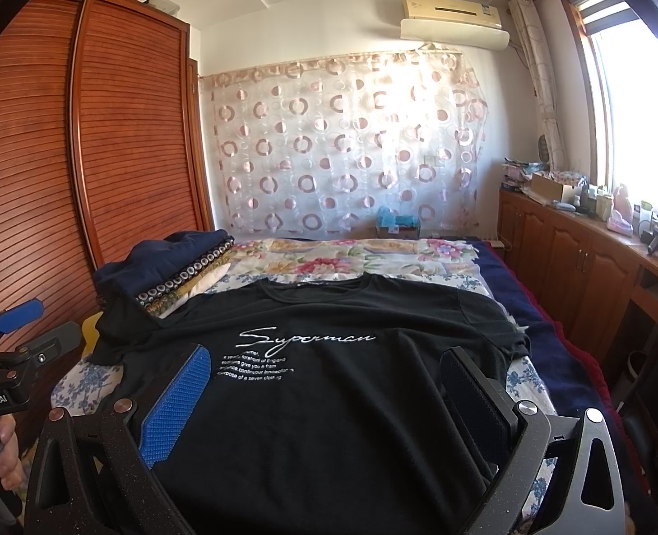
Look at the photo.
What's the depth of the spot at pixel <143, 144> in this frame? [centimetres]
Roughly 90.1 cm
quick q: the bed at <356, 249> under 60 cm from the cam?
Nope
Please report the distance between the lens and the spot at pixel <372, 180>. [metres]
Roughly 2.076 m
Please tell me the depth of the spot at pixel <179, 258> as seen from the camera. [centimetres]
Roughly 47.5 cm
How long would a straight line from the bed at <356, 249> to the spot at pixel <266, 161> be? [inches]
Roughly 47.7 in
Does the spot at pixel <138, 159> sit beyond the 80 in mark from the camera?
Nope
